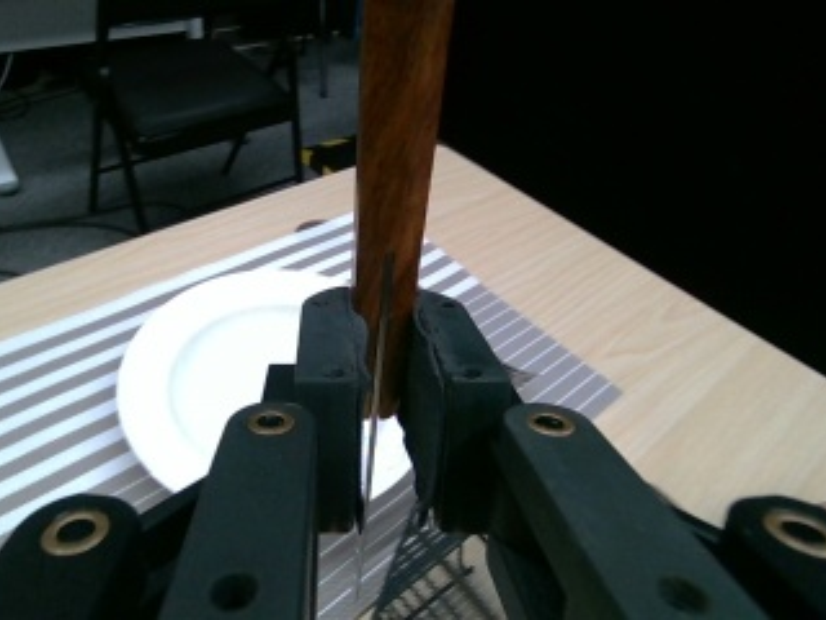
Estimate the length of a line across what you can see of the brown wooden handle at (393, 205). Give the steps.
Physical size ≈ 1.0 cm
Edges: (356, 201), (425, 210)
Size in pixels = sqrt((425 - 356)^2 + (210 - 201)^2) = 70 px
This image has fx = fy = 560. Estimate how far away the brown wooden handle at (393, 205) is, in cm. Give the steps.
Depth = focal length * physical size / size in pixels = 560 * 1.0 / 70 = 8.0 cm
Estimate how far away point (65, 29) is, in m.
1.844
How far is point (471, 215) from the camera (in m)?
0.592
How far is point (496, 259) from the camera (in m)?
0.540
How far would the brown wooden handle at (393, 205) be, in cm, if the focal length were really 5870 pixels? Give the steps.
Depth = focal length * physical size / size in pixels = 5870 * 1.0 / 70 = 83.9 cm
